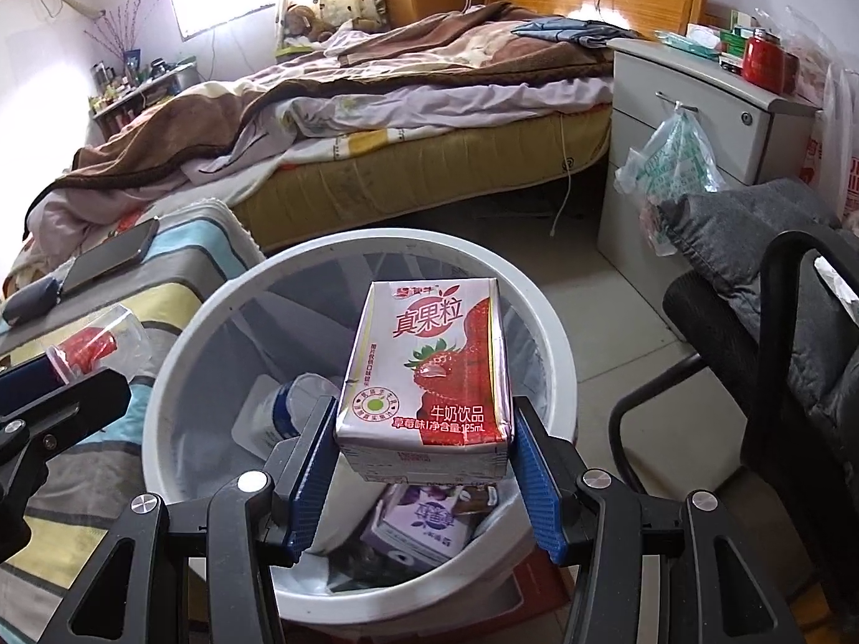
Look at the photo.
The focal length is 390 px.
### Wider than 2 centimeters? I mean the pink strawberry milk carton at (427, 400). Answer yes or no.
yes

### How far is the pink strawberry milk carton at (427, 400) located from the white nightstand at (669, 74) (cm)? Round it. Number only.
74

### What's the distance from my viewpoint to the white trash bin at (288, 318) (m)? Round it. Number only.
0.28

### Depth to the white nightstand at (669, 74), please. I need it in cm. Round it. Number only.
48

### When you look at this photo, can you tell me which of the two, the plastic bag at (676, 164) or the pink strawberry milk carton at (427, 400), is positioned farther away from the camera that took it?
plastic bag

